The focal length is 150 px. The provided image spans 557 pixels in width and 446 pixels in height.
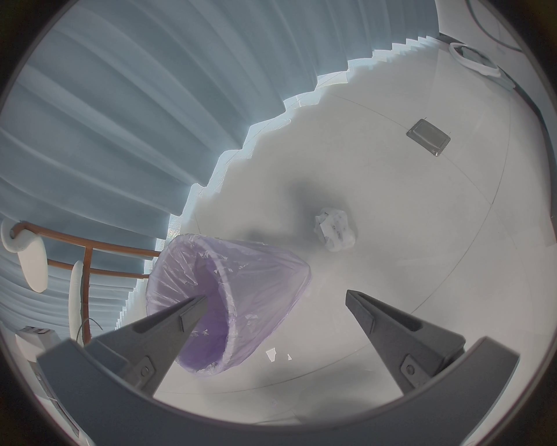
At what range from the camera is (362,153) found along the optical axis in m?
0.375

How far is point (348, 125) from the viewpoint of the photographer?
41.8 cm

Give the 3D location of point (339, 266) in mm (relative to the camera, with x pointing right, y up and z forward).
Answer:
(146, -102, 333)

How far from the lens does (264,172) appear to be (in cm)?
51.7

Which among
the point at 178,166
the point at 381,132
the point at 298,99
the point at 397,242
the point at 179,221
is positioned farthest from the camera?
the point at 179,221

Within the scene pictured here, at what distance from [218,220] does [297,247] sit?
0.332 m

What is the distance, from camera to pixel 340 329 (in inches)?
11.36

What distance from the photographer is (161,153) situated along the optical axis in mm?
387

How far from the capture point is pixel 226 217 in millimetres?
538

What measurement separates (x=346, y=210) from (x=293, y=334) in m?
0.344

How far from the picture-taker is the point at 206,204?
61.7 cm

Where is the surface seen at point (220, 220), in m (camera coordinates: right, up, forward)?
(-0.216, 0.011, 0.547)

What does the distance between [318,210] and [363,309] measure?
13.19 inches

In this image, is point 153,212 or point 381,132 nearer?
point 381,132

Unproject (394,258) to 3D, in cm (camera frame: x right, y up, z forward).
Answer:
(26.3, -7.8, 28.1)

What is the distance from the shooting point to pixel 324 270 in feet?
1.133

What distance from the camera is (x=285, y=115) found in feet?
1.842

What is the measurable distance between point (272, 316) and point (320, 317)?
6.99 inches

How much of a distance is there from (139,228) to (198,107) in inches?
22.22

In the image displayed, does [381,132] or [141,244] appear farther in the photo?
[141,244]

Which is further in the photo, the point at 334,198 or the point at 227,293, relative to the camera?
the point at 334,198

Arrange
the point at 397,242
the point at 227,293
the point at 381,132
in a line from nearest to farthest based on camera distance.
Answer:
the point at 227,293, the point at 397,242, the point at 381,132
